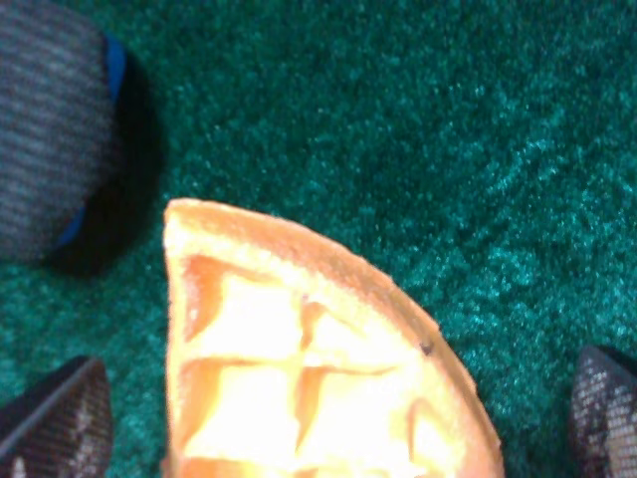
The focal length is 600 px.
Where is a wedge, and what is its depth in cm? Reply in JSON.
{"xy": [298, 378], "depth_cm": 12.8}
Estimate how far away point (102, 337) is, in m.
0.161
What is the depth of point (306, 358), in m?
0.125
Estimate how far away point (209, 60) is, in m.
0.149
